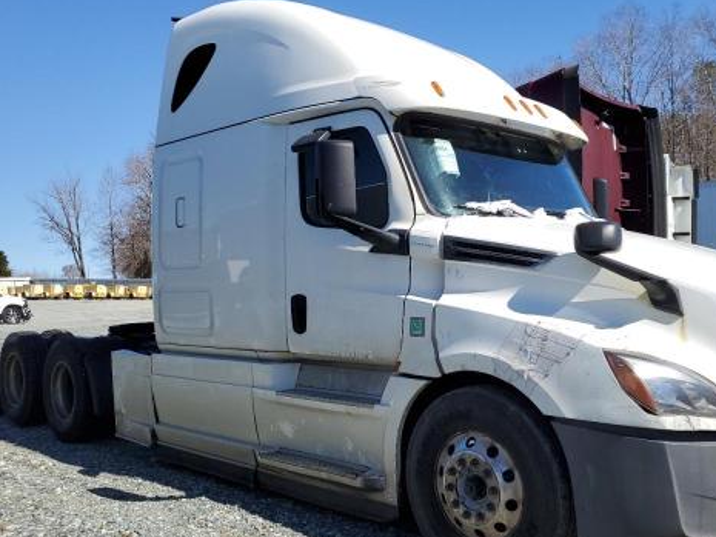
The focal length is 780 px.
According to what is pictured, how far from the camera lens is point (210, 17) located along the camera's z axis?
19.7 feet

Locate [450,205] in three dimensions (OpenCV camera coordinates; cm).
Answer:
(52, -36, 439)

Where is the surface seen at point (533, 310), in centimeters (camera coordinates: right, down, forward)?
(86, 20, 376)

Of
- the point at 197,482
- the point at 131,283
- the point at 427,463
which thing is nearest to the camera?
the point at 427,463

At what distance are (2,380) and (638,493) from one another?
298 inches

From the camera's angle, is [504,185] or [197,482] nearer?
[504,185]

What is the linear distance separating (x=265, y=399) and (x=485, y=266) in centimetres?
189

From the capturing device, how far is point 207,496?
545 centimetres

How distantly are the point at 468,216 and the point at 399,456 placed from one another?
138 cm

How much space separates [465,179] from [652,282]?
1374 millimetres

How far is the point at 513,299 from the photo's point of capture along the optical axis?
3.86m

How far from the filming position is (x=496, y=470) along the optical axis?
3.68 meters

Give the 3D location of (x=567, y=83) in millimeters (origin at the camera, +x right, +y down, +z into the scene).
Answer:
(1995, -1757, 7414)

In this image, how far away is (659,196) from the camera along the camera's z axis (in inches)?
331

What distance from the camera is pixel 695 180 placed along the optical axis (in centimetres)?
973

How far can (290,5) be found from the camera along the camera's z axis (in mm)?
5392

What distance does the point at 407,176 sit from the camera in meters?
4.40

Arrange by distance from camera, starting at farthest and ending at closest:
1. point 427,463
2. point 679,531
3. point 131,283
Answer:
point 131,283, point 427,463, point 679,531

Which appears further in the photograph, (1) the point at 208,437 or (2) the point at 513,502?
(1) the point at 208,437

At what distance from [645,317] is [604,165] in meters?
4.86

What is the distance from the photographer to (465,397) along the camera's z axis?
3871 mm

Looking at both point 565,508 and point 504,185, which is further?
point 504,185

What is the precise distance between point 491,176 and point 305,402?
70.2 inches
